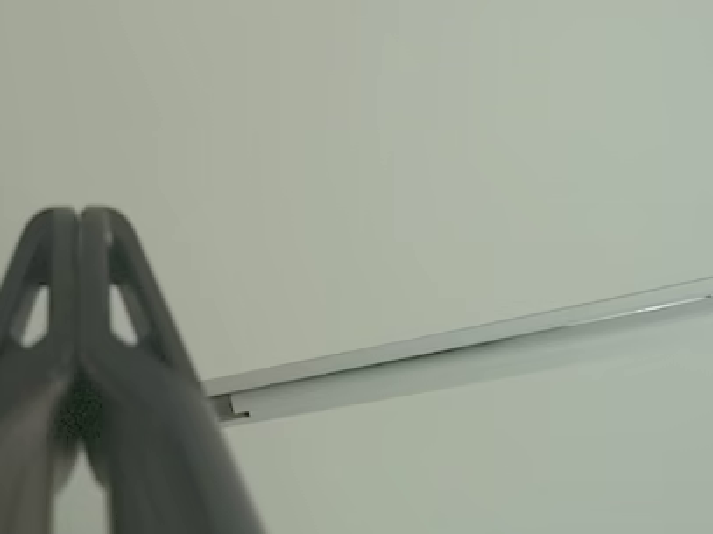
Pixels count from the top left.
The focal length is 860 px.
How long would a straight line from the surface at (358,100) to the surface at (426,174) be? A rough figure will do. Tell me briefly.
My estimate is 11 centimeters.
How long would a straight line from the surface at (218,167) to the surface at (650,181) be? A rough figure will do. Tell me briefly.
My estimate is 41 centimeters.
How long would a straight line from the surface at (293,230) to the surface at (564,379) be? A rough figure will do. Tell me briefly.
My estimate is 37 centimeters.
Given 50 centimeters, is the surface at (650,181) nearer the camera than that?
nope
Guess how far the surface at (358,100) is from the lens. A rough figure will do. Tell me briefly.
About 78 centimeters.
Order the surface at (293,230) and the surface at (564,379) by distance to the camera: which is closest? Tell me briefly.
The surface at (293,230) is nearer.
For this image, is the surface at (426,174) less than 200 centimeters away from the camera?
yep
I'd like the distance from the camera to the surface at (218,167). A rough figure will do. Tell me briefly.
79 centimeters or so.
